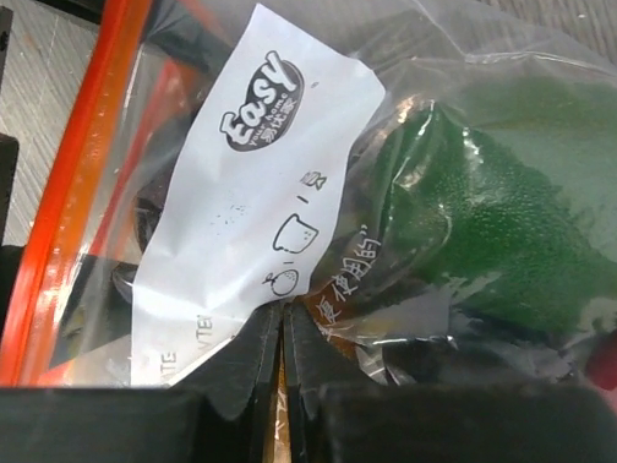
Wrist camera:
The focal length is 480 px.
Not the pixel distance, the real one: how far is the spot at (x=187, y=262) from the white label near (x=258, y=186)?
The distance is about 27mm.

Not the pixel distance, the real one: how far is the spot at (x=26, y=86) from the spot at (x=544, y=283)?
The distance is about 217mm.

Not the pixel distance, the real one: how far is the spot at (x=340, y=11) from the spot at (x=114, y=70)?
The distance is about 92mm.

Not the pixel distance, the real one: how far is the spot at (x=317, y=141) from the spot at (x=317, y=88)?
The distance is about 12mm.

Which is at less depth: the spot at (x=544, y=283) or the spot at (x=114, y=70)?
The spot at (x=114, y=70) is in front.

